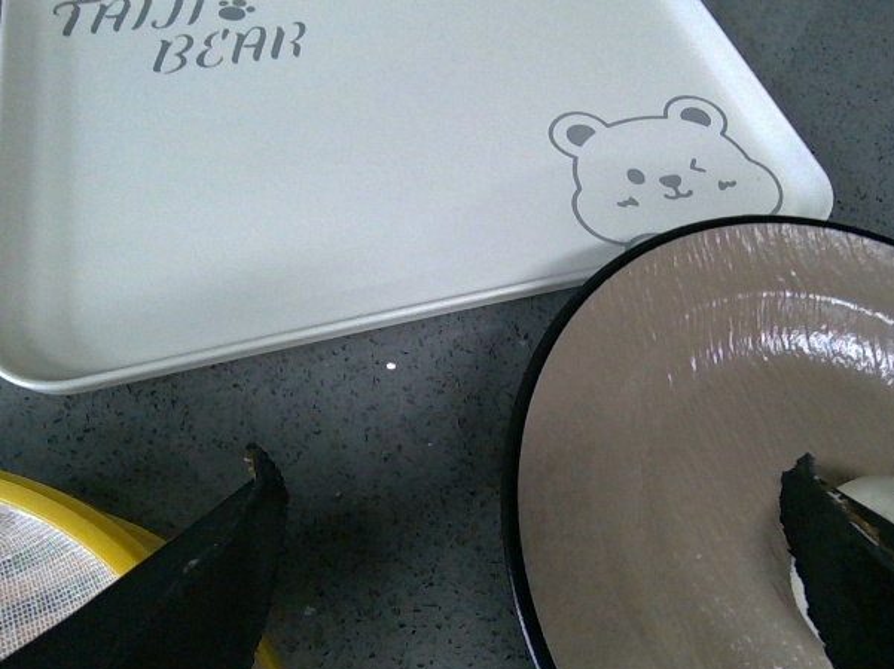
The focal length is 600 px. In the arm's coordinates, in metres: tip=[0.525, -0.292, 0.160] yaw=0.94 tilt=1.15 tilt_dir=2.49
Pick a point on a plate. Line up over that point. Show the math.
Plate: pixel (729, 350)
Where the gripper would land: (479, 633)
Offset right in the image ≈ 0.089 m
Offset up in the image ≈ 0.091 m
Image right, in the arm's axes = (cos(yaw), sin(yaw)) = (cos(0.94), sin(0.94)) = (0.590, 0.808)
Image up, in the arm's axes = (-sin(yaw), cos(yaw)) = (-0.808, 0.590)
Move = offset right * image right + offset up * image up = 0.089 * (0.590, 0.808) + 0.091 * (-0.808, 0.590) = (-0.021, 0.126) m
Goal = tip + move = (0.525, -0.292) + (-0.021, 0.126) = (0.504, -0.166) m
Distance to move = sqrt((-0.021)^2 + 0.126^2) = 0.128 m
Lined up already (within 0.02 m)? 0.128 >= 0.02, so no
